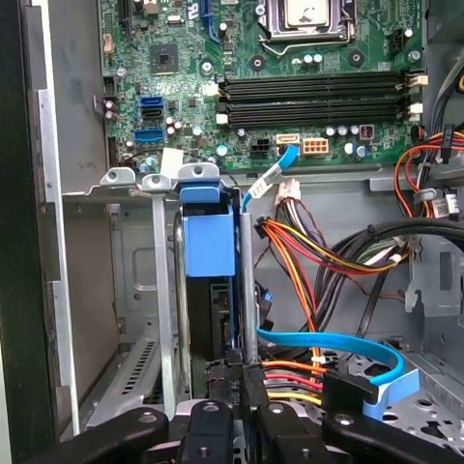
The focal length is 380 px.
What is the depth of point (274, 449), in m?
0.09
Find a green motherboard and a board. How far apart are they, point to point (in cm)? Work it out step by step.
Green motherboard: at (207, 79), depth ~ 29.6 cm
Board: at (188, 89), depth ~ 29.7 cm
Offset across the image ~ 1.7 cm
Depth offset = 29.7 - 29.6 = 0.1 cm
Straight-line distance = sqrt(offset across the image**2 + depth offset**2) = sqrt(1.7**2 + 0.1**2) = 1.7 cm
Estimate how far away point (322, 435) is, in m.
0.10
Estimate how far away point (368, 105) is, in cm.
28.9
